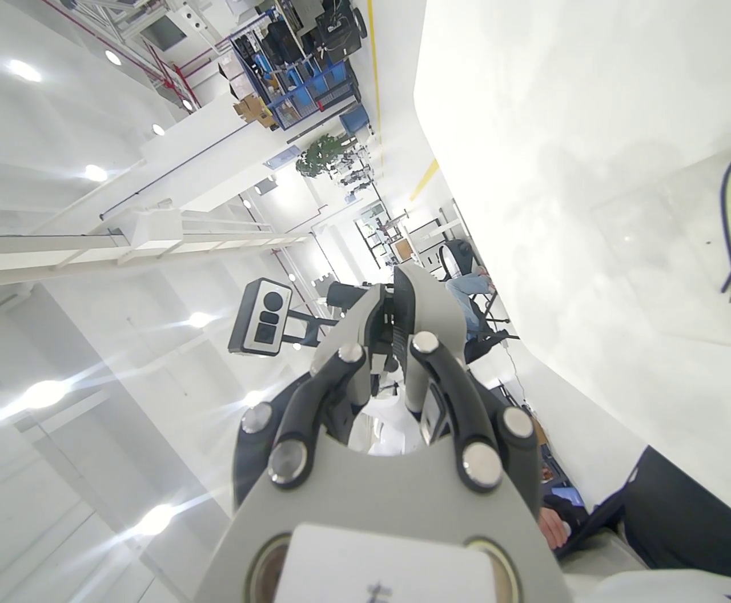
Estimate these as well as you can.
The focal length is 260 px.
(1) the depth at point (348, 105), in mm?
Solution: I'd estimate 4526 mm.
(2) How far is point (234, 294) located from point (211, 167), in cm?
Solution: Around 251.6 cm.
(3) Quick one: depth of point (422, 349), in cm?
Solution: It's 8.4 cm away.
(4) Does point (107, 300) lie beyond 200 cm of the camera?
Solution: yes
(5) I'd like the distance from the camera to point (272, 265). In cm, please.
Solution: I'd say 683.1 cm.
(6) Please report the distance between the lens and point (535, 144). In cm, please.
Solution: 25.0 cm, roughly.
